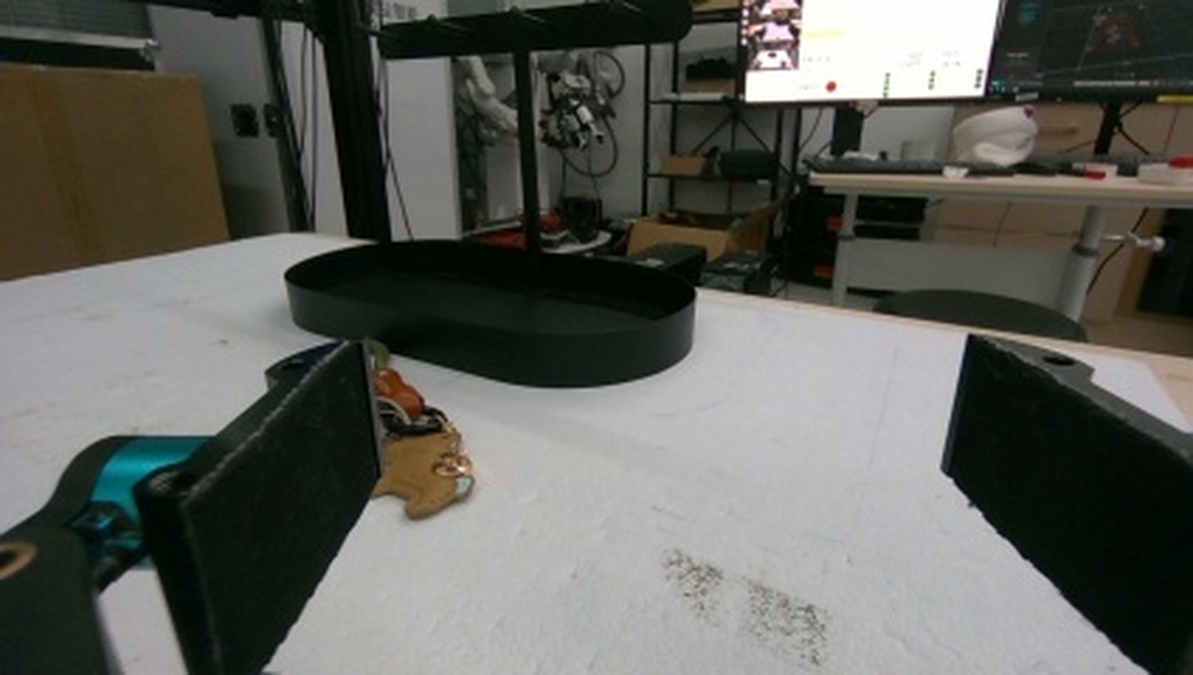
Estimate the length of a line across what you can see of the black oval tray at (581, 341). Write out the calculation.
Real size ≈ 25.3 cm
Edges: (289, 289), (691, 336)
Apparent size = √((691 − 289)² + (336 − 289)²) = 405 px
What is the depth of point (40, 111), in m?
1.446
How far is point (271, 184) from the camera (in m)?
1.911
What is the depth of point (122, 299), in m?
0.470
